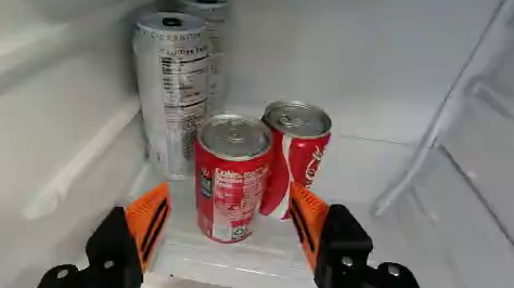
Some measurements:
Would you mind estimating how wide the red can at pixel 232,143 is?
0.054 metres.
